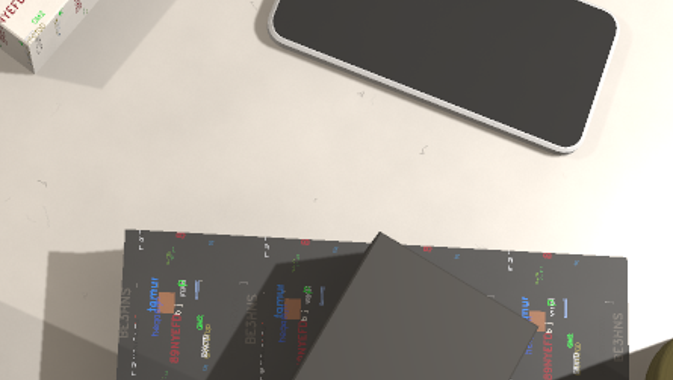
[request] need distance the phone at (443, 28) to the book at (239, 358)
A rough figure will do.
[reply] 18 centimeters
[request] camera to the phone at (443, 28) distance pls
A rough figure will do.
[reply] 65 centimeters
[request] Depth to the point at (472, 90), please. A rough figure will do.
[reply] 64 centimeters
[request] Can you tell how far the book at (239, 358) is from the camera? A rough figure will do.
[reply] 57 centimeters
[request] the depth at the point at (384, 74)? A rough figure will do.
[reply] 64 centimeters
[request] So how far is the point at (436, 165) from the point at (401, 226)? A rough figure will do.
[reply] 3 centimeters
[request] If I'm looking through this camera, how far away is the point at (436, 165)? A rough figure will do.
[reply] 64 centimeters
